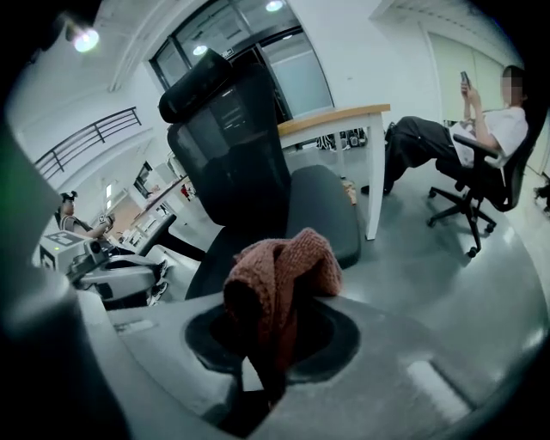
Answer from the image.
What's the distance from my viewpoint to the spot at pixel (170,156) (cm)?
Roughly 250.8 cm from the viewpoint.
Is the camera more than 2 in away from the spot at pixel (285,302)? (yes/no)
Yes.
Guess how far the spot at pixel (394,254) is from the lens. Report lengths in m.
0.603 m from the camera.
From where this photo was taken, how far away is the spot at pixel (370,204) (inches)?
It's 22.5 in away.
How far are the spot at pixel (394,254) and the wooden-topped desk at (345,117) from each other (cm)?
Somewhere around 77.0 cm.
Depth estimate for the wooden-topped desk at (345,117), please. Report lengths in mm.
311 mm, roughly.
